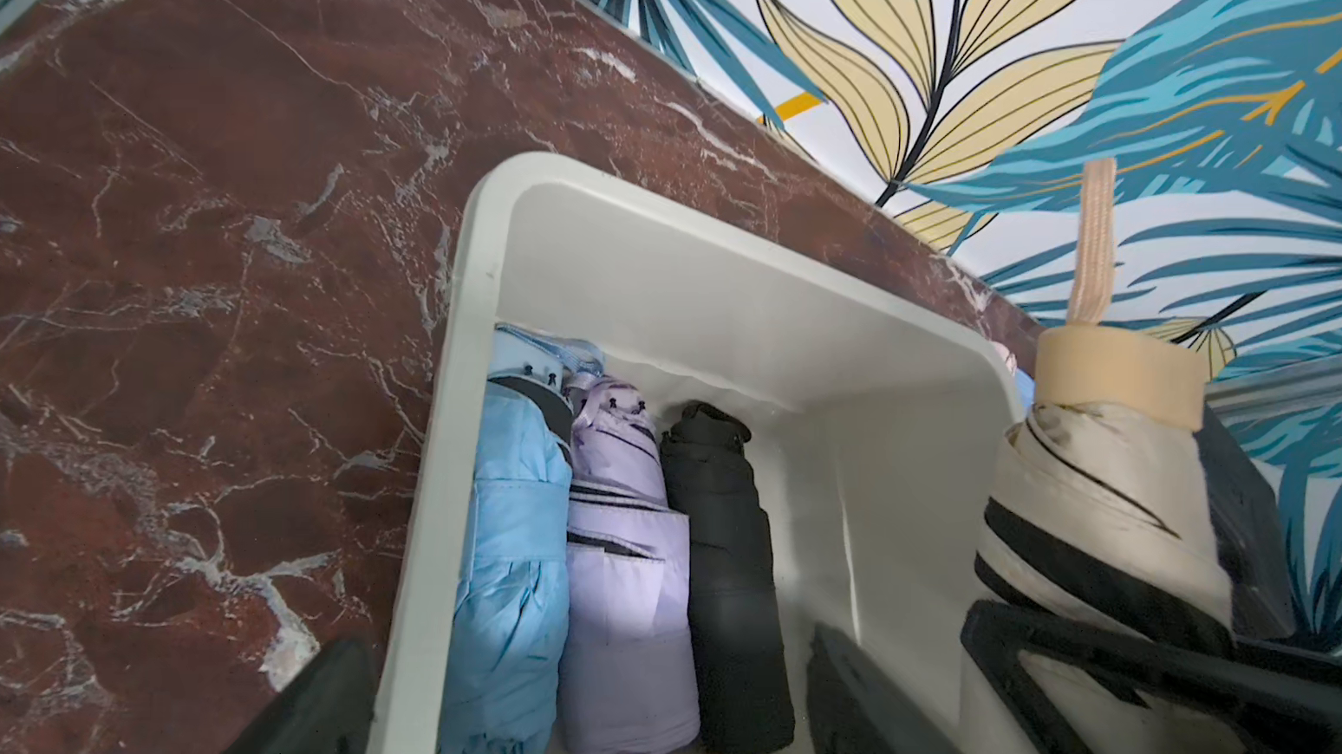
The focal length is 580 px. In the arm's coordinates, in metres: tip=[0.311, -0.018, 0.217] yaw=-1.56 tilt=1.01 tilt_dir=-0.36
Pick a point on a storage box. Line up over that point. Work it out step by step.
Storage box: at (873, 394)
Going straight down, the gripper lands at: (463, 644)
Offset right in the picture: about 0.257 m
Offset up in the picture: about 0.118 m
Picture right, in the arm's axes = (cos(yaw), sin(yaw)) = (cos(-1.56), sin(-1.56)) = (0.011, -1.000)
Picture up, in the arm's axes = (-sin(yaw), cos(yaw)) = (1.000, 0.011)
Move = offset right * picture right + offset up * picture up = 0.257 * (0.011, -1.000) + 0.118 * (1.000, 0.011) = (0.121, -0.256) m
New position = tip + move = (0.311, -0.018) + (0.121, -0.256) = (0.432, -0.274) m
Length of the move = sqrt(0.121^2 + (-0.256)^2) = 0.283 m
Already lined up (within 0.02 m)? 0.283 >= 0.02, so no
